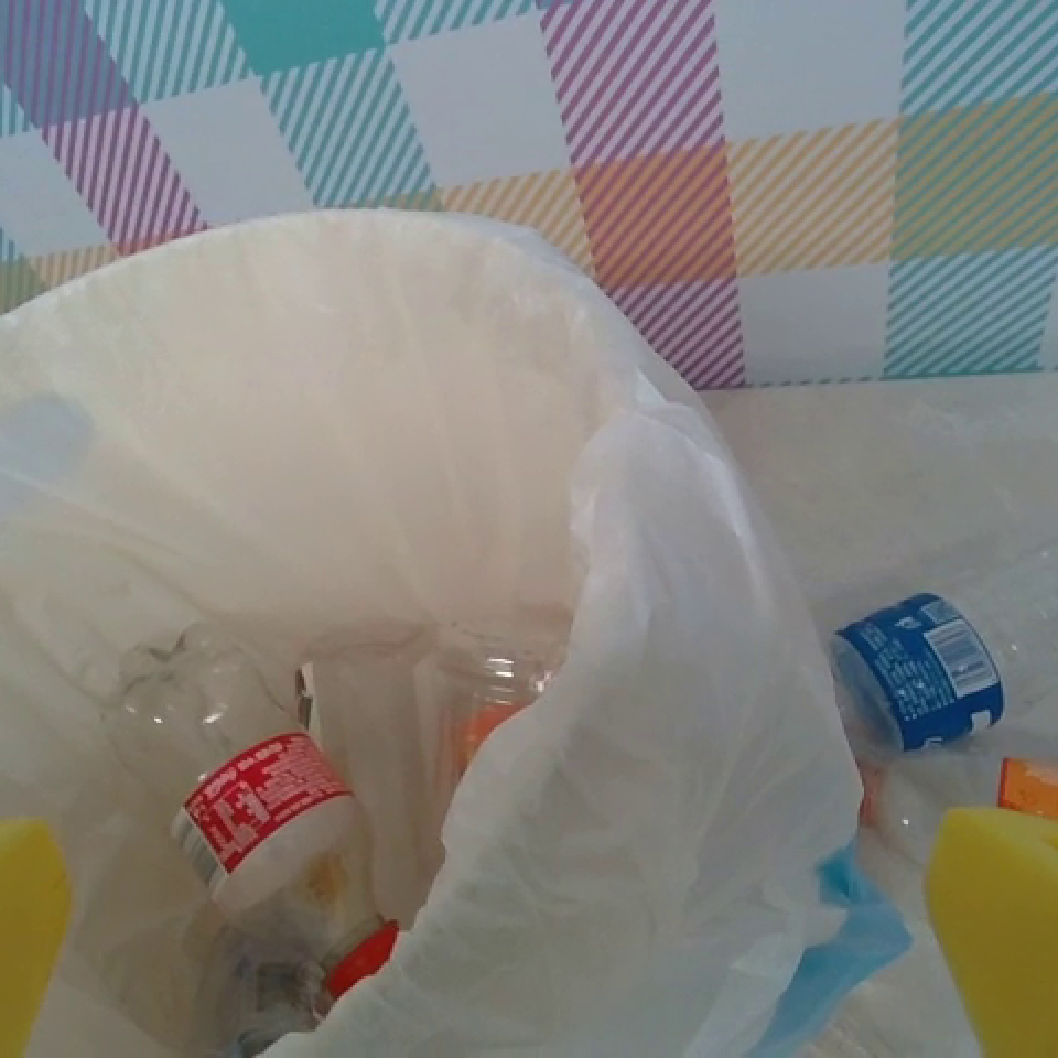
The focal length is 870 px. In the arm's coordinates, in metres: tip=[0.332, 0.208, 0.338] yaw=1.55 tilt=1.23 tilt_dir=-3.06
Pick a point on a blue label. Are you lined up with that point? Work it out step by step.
Blue label: at (926, 660)
Spot straight below the gripper: (574, 977)
Gap right in the picture: about 0.121 m
Gap up in the picture: about 0.173 m
Picture right, in the arm's axes = (cos(yaw), sin(yaw)) = (cos(1.55), sin(1.55)) = (0.021, 1.000)
Picture up, in the arm's axes = (-sin(yaw), cos(yaw)) = (-1.000, 0.021)
Move = gap right * picture right + gap up * picture up = 0.121 * (0.021, 1.000) + 0.173 * (-1.000, 0.021) = (-0.170, 0.125) m
Target = tip + move = (0.332, 0.208) + (-0.170, 0.125) = (0.162, 0.333) m
Length of the move = sqrt((-0.170)^2 + 0.125^2) = 0.211 m
Lined up (within 0.02 m)? 0.211 >= 0.02, so no
